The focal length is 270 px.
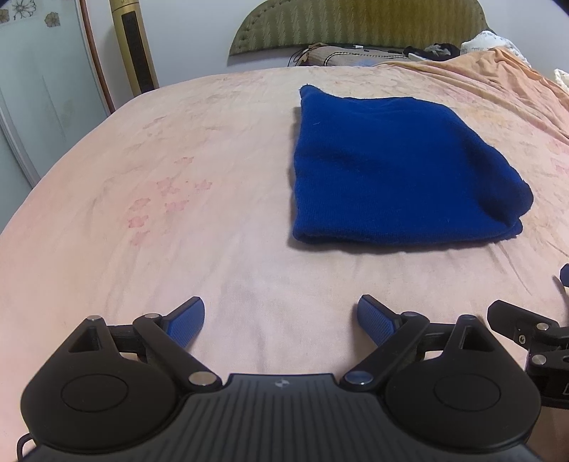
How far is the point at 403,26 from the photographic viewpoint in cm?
106.4

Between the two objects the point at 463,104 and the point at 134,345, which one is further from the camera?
the point at 463,104

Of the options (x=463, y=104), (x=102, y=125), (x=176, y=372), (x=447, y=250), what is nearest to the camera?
(x=176, y=372)

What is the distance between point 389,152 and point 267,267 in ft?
0.460

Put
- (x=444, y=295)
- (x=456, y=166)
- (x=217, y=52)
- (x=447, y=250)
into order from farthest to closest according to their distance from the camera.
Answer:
1. (x=217, y=52)
2. (x=456, y=166)
3. (x=447, y=250)
4. (x=444, y=295)

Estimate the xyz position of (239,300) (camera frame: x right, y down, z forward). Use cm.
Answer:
(-2.5, 3.7, 15.2)

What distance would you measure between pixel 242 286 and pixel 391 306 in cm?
8.9

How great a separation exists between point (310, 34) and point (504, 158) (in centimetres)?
135.7

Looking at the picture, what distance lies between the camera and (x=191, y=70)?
114.7 cm

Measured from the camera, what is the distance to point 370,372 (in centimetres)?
6.1

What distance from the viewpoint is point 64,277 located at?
0.179 metres

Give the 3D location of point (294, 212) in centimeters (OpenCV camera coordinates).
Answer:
(0.9, -1.8, 20.0)

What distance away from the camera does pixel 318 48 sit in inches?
41.46

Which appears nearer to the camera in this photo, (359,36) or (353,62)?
(353,62)

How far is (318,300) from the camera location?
0.147 meters

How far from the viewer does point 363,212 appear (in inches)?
6.80

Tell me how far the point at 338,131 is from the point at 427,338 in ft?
0.625

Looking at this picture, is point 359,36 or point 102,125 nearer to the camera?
point 102,125

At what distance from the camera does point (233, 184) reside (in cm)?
23.4

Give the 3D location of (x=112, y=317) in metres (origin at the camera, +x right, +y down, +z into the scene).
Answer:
(-0.119, 0.056, 0.152)

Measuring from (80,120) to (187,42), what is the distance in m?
0.655

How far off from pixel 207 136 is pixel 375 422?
0.344 metres

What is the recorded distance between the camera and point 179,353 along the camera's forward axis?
0.226 feet
